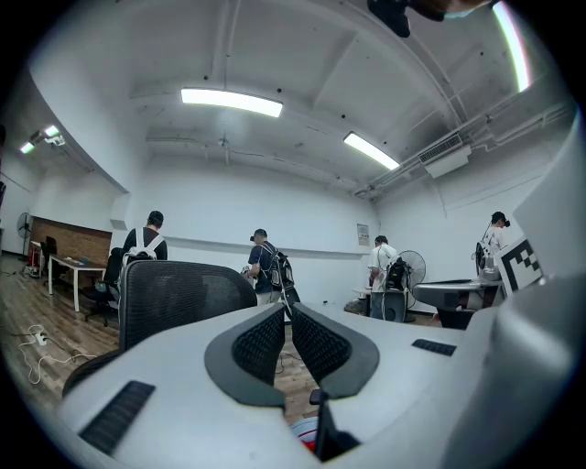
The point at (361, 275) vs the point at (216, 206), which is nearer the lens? The point at (216, 206).
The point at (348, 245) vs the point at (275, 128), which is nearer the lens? The point at (275, 128).
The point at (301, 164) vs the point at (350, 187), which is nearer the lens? The point at (301, 164).
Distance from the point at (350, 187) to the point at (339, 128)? 1.68 m.
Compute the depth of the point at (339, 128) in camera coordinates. 2.06 m.
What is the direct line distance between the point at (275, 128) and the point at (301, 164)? 0.86 m.
